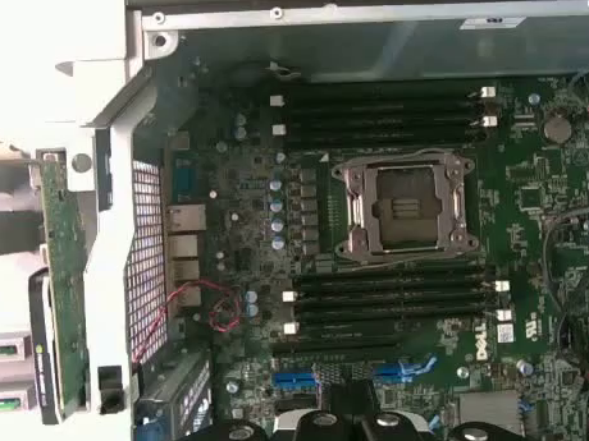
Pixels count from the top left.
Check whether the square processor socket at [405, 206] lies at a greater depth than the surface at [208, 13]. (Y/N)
Y

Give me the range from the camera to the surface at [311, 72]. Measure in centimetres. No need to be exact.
Approximately 33 cm.

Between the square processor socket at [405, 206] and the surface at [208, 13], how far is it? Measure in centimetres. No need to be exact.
About 20 cm, straight-line.

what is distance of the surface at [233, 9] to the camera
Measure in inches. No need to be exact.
8 in from the camera.

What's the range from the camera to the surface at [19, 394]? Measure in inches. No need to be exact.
Around 14 in.

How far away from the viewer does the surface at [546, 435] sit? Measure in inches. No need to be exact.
Maybe 14 in.

